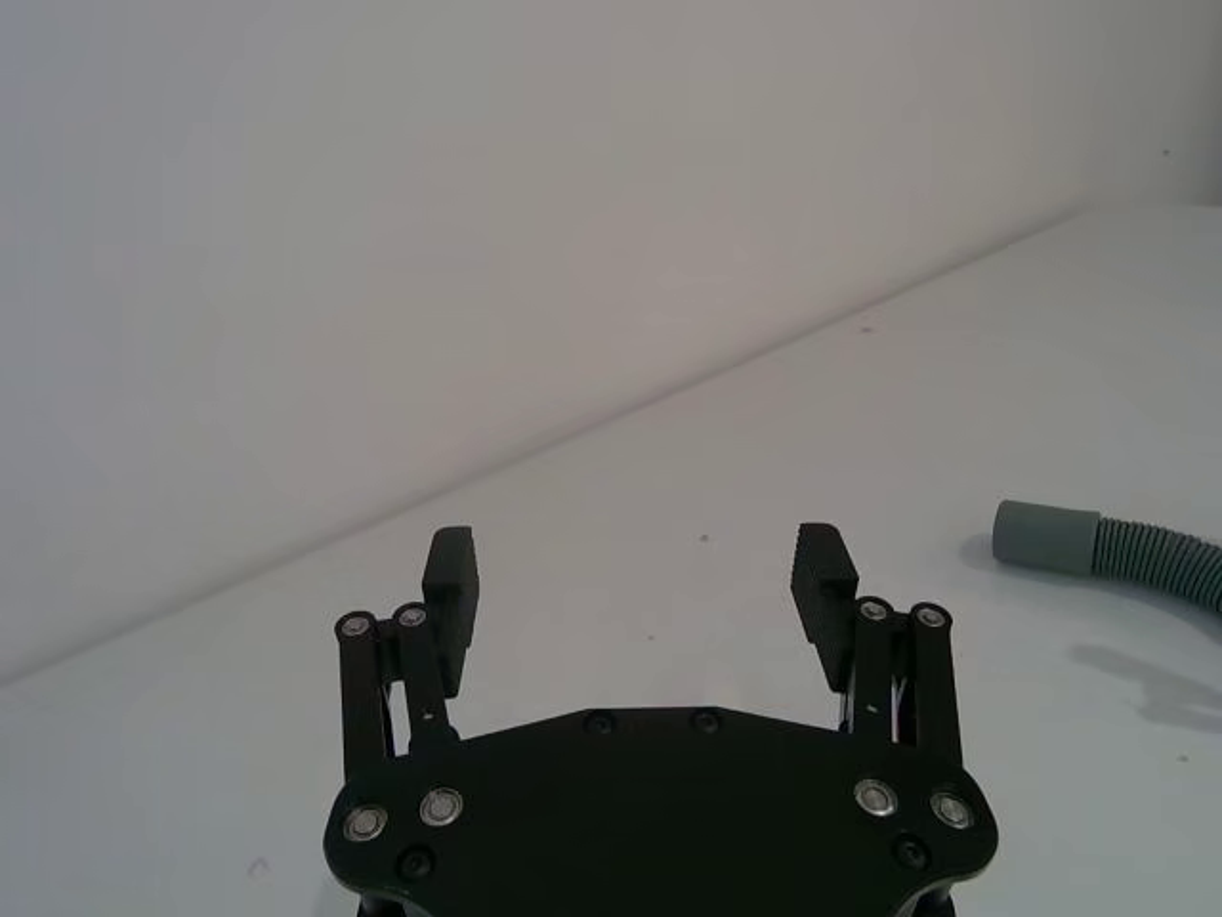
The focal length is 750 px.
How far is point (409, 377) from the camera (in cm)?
46.0
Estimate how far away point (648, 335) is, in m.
0.56
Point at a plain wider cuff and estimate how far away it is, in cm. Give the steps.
Position in the image: (1049, 533)
Opposite edges: (1040, 568), (1049, 507)
Size in the image = sqrt((1049 - 1040)^2 + (568 - 507)^2) = 62 px
Real size ≈ 3.0 cm
Distance = focal length * real size / size in the image = 750 * 3.0 / 62 = 36.3 cm
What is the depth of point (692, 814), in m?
0.10
